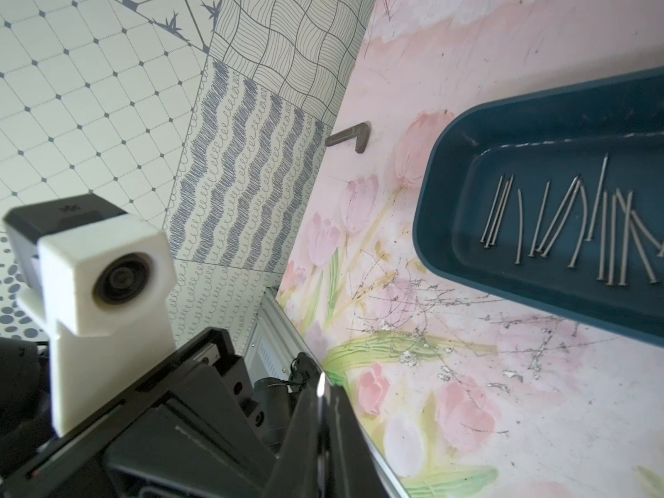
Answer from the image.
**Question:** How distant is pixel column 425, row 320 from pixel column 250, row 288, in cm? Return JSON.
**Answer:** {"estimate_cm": 44.7}

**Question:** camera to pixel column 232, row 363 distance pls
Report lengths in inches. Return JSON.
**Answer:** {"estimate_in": 6.6}

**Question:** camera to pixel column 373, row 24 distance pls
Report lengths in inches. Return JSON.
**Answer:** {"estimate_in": 20.7}

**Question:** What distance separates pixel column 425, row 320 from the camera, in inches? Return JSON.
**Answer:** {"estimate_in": 14.2}

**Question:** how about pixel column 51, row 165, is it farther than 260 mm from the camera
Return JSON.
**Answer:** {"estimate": true}

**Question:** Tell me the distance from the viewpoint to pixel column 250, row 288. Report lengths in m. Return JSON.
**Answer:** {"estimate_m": 0.676}

